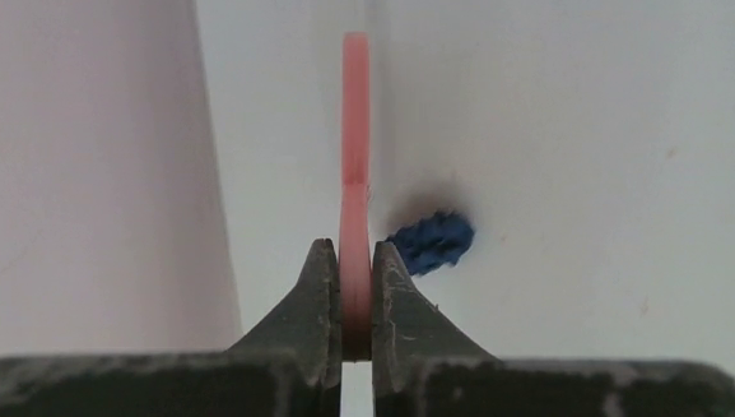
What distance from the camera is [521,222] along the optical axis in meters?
0.260

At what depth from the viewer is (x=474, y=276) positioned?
28.6cm

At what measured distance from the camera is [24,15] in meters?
0.372

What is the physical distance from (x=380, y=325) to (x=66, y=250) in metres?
0.394

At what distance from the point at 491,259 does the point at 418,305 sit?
0.188m

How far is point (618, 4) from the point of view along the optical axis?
21.2cm

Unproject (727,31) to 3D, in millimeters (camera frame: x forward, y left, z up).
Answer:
(191, -129, 63)

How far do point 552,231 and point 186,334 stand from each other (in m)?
0.361

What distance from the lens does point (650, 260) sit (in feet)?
0.745

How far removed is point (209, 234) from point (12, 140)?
17.7cm

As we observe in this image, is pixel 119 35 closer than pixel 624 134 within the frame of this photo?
No

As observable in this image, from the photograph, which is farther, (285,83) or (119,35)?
(119,35)

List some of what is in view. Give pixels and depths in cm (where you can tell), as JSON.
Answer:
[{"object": "thin pink brush handle", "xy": [354, 131]}, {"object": "dark blue scrap", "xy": [433, 241], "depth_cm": 28.2}]

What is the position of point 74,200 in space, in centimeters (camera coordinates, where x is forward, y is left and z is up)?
(41.1, 22.0, 0.6)

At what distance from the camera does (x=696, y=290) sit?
0.716 ft

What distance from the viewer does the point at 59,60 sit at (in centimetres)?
39.3

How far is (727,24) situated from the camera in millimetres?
190

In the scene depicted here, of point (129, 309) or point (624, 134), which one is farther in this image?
point (129, 309)
